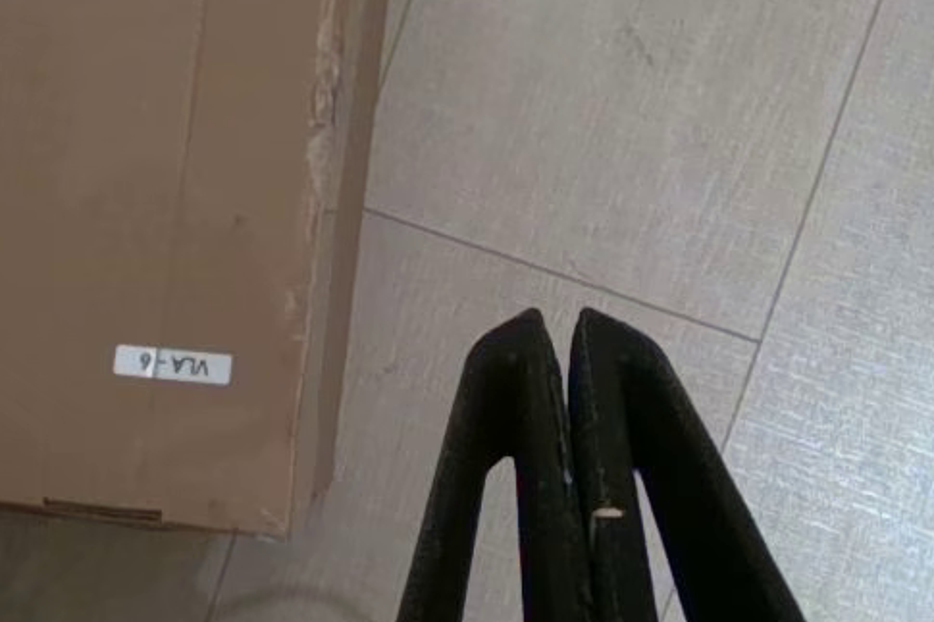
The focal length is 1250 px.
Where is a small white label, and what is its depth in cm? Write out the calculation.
Position in the image: (141, 362)
Opposite edges: (114, 360), (231, 369)
Apparent span = sqrt((231 - 114)^2 + (369 - 360)^2) = 117 px
True span: about 4.3 cm
Depth = focal length * true span / apparent span = 1250 * 4.3 / 117 = 45.9 cm
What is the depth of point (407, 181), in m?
0.63
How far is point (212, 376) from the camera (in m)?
0.45
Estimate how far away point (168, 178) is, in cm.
45.6
